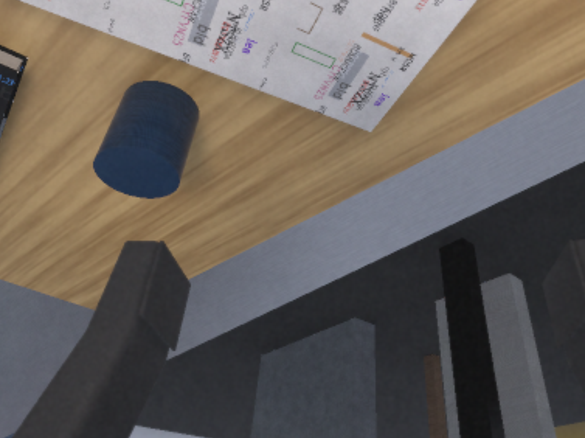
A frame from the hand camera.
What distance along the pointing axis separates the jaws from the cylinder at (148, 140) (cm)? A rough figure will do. 8
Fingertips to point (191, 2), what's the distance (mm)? 110
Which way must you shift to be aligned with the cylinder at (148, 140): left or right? left
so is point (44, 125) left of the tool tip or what yes
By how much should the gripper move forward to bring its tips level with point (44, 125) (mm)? 112
